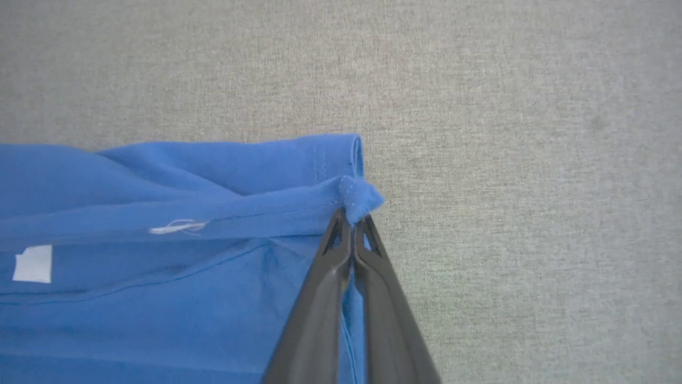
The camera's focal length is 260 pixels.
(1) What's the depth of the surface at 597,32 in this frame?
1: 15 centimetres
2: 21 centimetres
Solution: 1: 15 centimetres
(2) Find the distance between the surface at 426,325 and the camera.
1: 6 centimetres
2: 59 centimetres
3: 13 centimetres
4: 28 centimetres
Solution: 3: 13 centimetres
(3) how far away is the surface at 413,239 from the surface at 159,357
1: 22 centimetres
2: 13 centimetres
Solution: 2: 13 centimetres
